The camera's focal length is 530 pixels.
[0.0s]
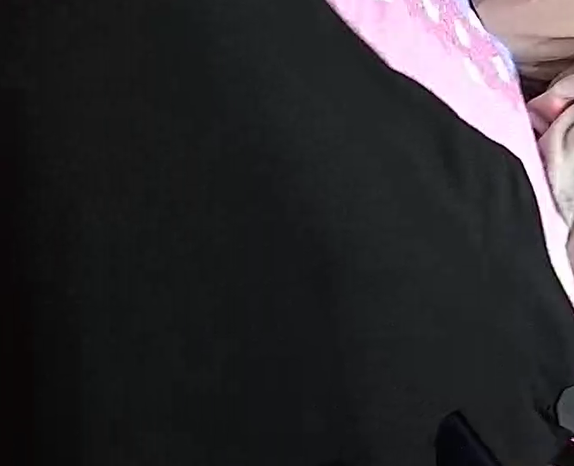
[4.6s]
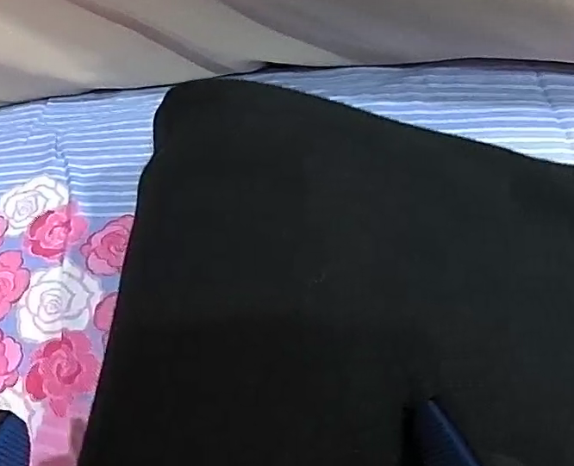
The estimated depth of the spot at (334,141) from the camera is 6.6 in.
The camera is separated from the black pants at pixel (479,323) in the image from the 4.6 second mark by 5.4 in.
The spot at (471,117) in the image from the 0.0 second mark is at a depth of 18.4 in.
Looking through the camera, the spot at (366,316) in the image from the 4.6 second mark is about 5.4 in away.
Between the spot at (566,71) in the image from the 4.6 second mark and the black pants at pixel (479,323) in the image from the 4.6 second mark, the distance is 8.3 in.
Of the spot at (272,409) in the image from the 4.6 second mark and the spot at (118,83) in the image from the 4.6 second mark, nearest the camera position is the spot at (272,409) in the image from the 4.6 second mark.
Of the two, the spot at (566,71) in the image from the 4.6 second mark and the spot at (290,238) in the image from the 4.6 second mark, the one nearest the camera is the spot at (290,238) in the image from the 4.6 second mark.
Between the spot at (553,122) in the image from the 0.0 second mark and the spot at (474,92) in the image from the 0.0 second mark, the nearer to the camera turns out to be the spot at (474,92) in the image from the 0.0 second mark.
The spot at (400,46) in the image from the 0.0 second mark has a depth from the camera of 15.3 in.
